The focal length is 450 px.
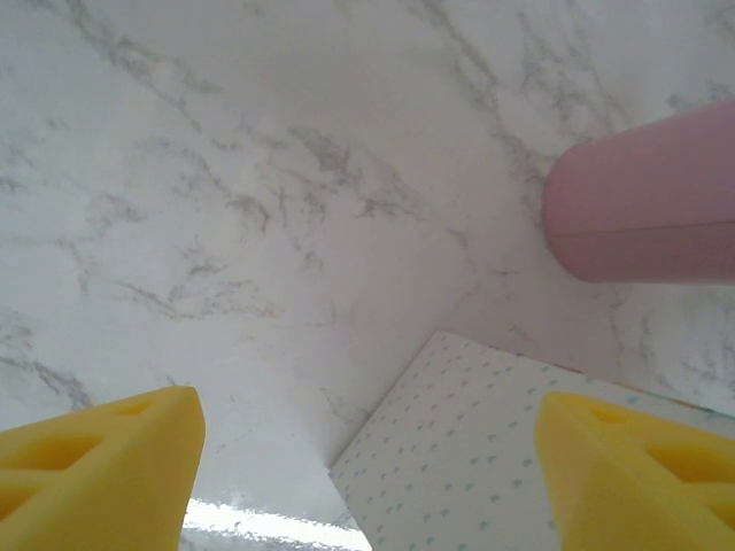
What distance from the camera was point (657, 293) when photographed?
359 mm

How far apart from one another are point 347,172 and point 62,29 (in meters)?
0.16

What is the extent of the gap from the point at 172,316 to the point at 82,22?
0.500 ft

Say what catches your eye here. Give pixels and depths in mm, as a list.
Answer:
- bench (230, 172): 244 mm

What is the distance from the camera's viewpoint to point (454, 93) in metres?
0.29

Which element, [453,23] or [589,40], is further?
[589,40]

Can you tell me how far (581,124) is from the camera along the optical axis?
32.8cm

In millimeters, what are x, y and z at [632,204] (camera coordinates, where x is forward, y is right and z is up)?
(253, 152, 40)

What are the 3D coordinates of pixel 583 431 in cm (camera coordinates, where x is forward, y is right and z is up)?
(7.5, 3.7, -2.7)

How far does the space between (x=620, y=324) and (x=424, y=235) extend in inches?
7.21

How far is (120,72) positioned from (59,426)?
21.1 cm

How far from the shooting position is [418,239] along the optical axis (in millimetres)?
284

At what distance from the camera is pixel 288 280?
0.842 ft

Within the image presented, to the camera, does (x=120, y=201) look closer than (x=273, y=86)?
Yes

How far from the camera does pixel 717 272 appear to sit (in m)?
0.23

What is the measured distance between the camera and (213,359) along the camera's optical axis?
0.797 feet

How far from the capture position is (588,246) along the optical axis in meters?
0.29

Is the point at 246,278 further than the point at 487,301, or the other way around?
the point at 487,301
